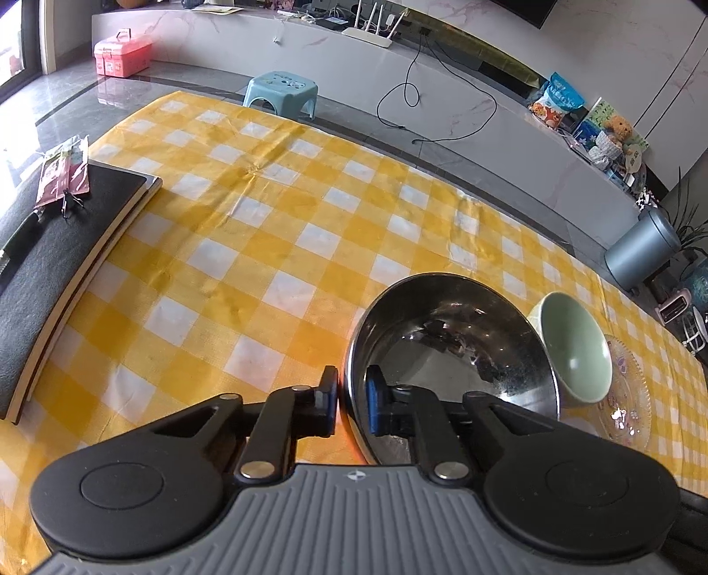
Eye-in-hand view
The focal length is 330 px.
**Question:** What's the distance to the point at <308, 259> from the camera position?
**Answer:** 9.3 in

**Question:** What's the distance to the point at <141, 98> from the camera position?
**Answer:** 36.0 in

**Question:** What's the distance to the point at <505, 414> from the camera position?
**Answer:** 3.3 in

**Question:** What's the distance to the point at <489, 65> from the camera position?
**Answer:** 43.0 in

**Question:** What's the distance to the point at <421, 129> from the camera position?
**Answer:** 46.7 in

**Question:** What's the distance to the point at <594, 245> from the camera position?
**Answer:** 50.4 in

